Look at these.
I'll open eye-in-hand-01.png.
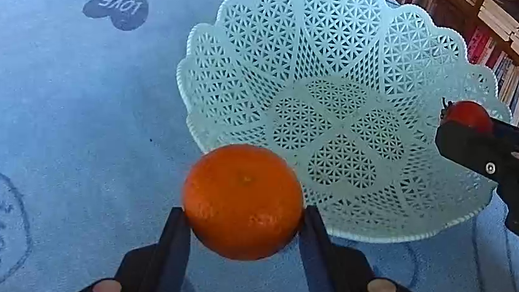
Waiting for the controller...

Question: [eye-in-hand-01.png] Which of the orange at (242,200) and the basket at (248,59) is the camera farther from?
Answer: the basket

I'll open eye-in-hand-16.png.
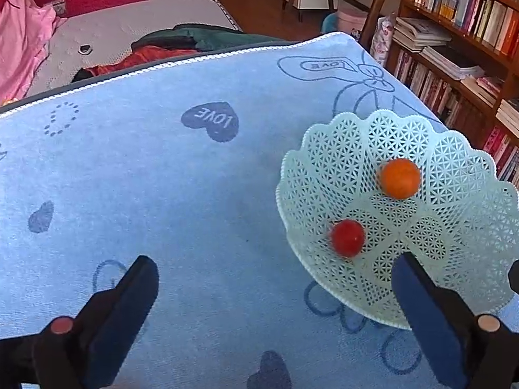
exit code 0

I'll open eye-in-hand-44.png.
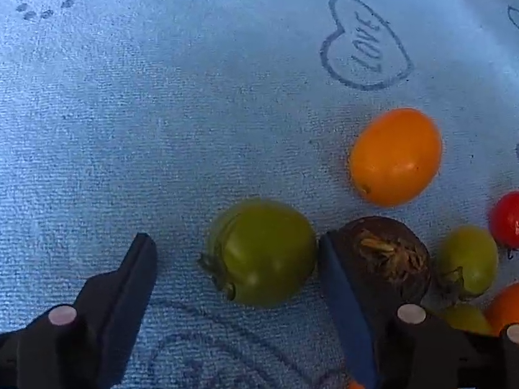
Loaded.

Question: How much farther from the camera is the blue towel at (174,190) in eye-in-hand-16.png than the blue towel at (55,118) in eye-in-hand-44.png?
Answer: 14.2 centimetres

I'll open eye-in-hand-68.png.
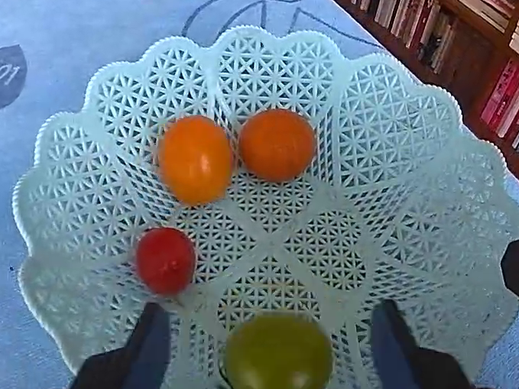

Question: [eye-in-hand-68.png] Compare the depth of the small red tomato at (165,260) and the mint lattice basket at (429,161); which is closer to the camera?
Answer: the small red tomato

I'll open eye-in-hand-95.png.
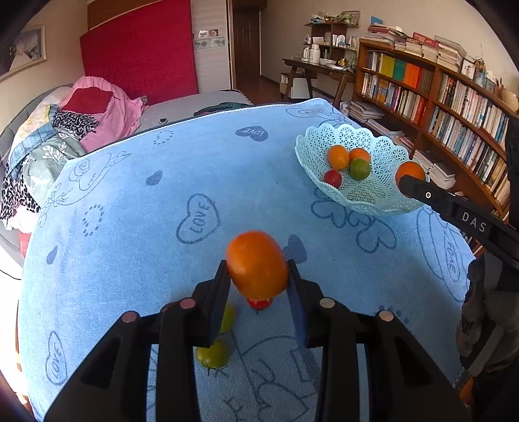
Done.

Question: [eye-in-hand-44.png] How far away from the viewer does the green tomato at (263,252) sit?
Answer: about 10.8 centimetres

